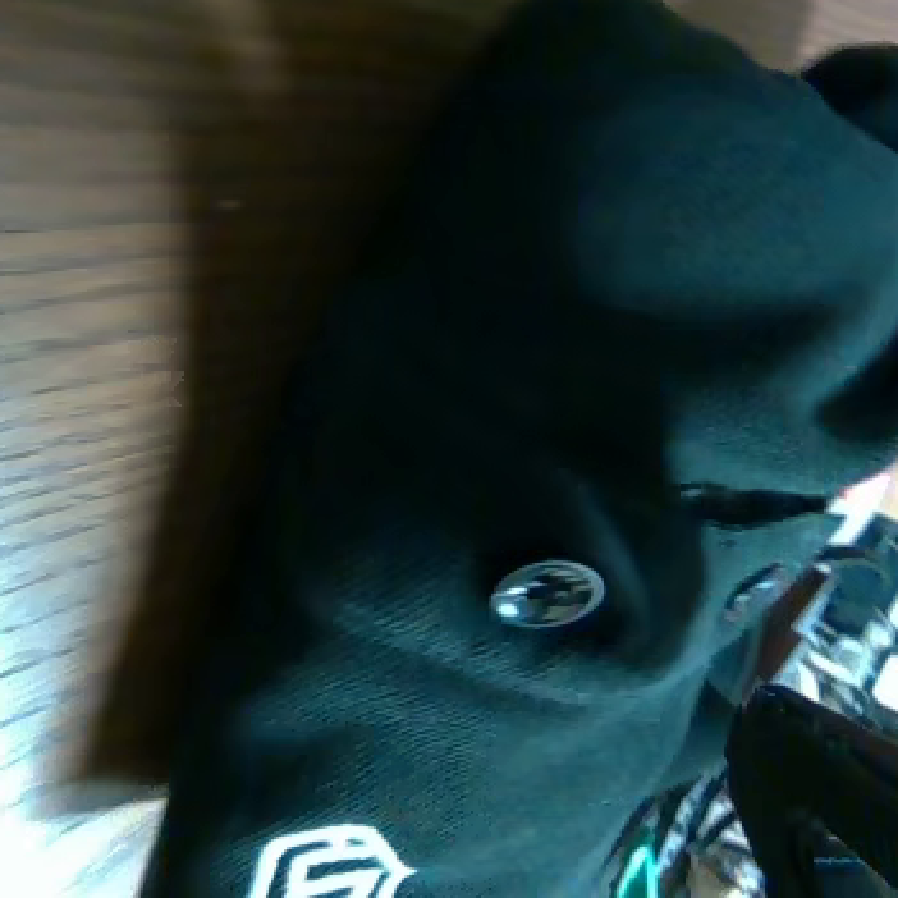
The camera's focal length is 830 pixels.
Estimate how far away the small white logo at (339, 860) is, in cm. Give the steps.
True size ≈ 2.0 cm
Edges: (259, 860), (400, 860)
Size in pixels = 400 − 259 = 141 px
Distance = focal length × true size ÷ size in pixels = 830 × 2.0 ÷ 141 = 11.8 cm
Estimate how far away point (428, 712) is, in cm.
10.9
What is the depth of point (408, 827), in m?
0.115
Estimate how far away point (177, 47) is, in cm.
8.8
